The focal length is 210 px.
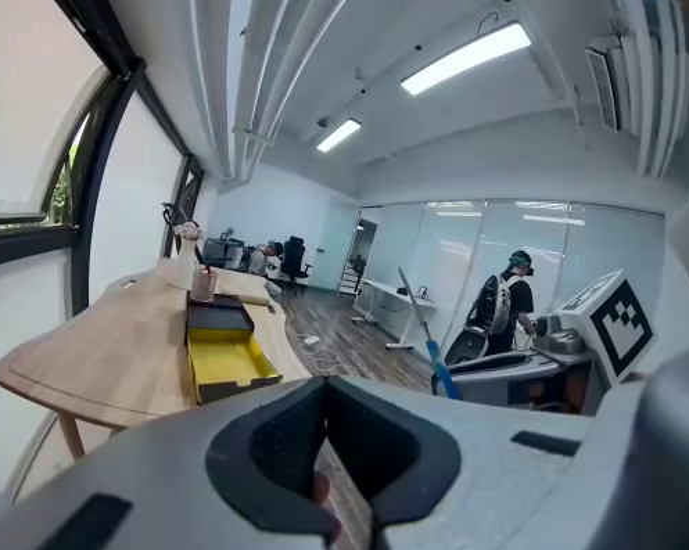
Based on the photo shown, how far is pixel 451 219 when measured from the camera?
311.5 cm

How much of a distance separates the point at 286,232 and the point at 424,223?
9.499 feet

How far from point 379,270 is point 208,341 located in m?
3.873

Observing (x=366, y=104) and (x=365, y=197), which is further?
(x=365, y=197)

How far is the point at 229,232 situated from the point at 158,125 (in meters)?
3.014

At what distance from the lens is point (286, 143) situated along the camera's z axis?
163.03 inches

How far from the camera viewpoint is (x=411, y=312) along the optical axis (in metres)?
3.169

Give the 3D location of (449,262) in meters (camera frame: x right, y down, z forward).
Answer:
(1.575, -0.185, 3.009)

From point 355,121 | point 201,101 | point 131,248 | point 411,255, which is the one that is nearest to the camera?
point 201,101

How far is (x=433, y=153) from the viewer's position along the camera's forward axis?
135.92 inches

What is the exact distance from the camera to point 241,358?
0.528 meters

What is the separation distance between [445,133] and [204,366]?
4.189 metres

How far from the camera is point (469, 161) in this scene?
285.1cm

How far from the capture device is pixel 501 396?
13.3 centimetres

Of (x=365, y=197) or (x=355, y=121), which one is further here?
(x=365, y=197)

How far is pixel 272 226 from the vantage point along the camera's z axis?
172.44 inches

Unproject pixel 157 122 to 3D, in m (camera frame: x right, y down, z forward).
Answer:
(-1.400, -1.198, 1.022)

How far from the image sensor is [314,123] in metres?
3.547

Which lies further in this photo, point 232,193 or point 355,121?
point 232,193

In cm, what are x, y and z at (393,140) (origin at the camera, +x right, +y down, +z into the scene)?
(98.2, -258.5, 364.6)

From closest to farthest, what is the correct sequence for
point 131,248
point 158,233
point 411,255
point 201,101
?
1. point 201,101
2. point 131,248
3. point 158,233
4. point 411,255

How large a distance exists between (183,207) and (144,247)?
135.7 centimetres

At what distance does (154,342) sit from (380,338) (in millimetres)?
3134
